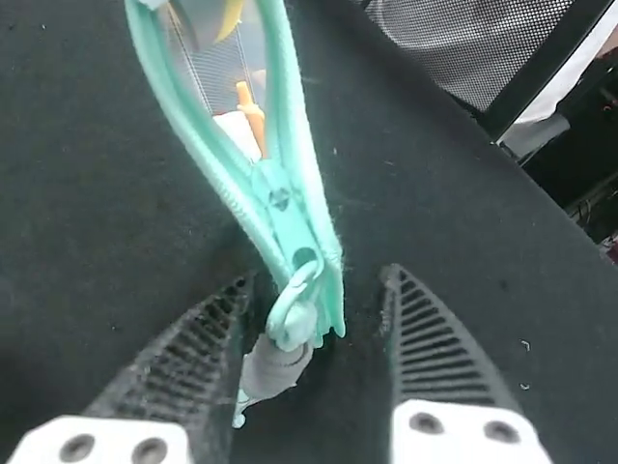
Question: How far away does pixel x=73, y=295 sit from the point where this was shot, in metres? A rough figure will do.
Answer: 0.26 m

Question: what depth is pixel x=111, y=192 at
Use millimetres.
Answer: 300 mm

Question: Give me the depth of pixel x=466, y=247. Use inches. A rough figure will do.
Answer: 15 in

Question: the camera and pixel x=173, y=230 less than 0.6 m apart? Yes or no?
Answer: yes

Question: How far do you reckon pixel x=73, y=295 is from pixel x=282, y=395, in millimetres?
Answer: 136 mm

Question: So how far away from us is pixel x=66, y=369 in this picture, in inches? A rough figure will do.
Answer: 9 in

